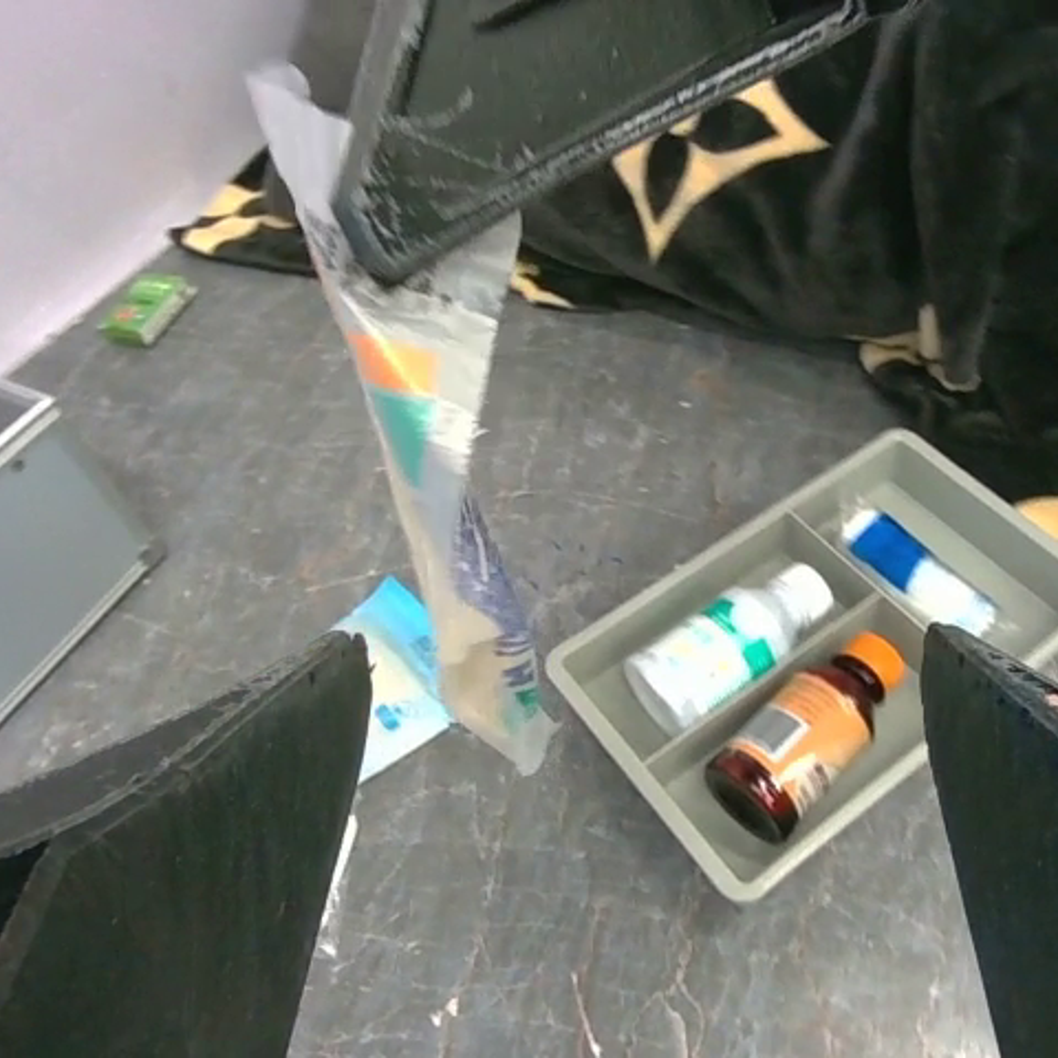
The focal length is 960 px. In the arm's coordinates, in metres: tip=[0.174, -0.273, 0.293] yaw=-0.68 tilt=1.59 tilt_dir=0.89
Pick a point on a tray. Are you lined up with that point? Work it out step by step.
Tray: at (653, 776)
Going straight down, the gripper lands: below the image
Gap right in the image ≈ -0.016 m
Gap up in the image ≈ 0.100 m
Image right, in the arm's axes = (cos(yaw), sin(yaw)) = (cos(-0.68), sin(-0.68)) = (0.778, -0.629)
Image up, in the arm's axes = (-sin(yaw), cos(yaw)) = (0.629, 0.778)
Move = gap right * image right + gap up * image up = -0.016 * (0.778, -0.629) + 0.100 * (0.629, 0.778) = (0.050, 0.088) m
New position = tip + move = (0.174, -0.273) + (0.050, 0.088) = (0.224, -0.185) m
Distance to move = sqrt(0.050^2 + 0.088^2) = 0.101 m
Lined up (within 0.02 m)? 0.101 >= 0.02, so no
